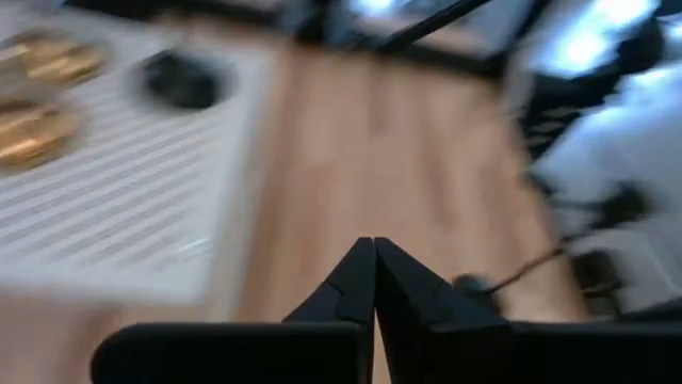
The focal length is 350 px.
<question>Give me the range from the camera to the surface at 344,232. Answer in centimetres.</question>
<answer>Depth: 40.5 centimetres.</answer>
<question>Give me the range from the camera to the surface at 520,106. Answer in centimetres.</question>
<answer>Depth: 64.2 centimetres.</answer>
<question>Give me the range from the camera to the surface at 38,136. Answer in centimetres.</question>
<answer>Depth: 20.6 centimetres.</answer>
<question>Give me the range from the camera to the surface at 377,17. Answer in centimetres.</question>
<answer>Depth: 71.2 centimetres.</answer>
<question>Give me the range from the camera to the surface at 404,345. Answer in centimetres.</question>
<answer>Depth: 7.2 centimetres.</answer>
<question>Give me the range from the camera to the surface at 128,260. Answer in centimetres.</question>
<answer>Depth: 17.9 centimetres.</answer>
